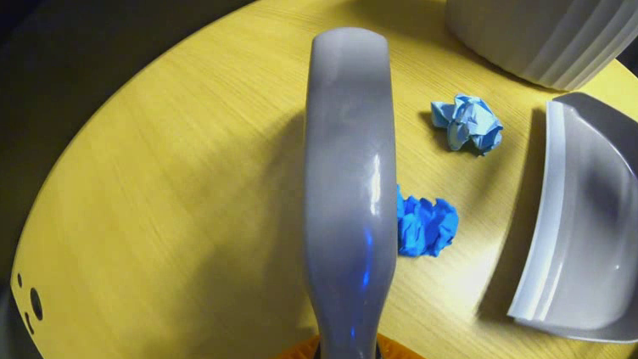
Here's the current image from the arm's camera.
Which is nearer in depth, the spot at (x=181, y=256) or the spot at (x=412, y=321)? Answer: spot at (x=412, y=321)
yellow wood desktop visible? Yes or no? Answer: Yes
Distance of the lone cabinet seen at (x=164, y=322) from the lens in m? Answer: Not in view
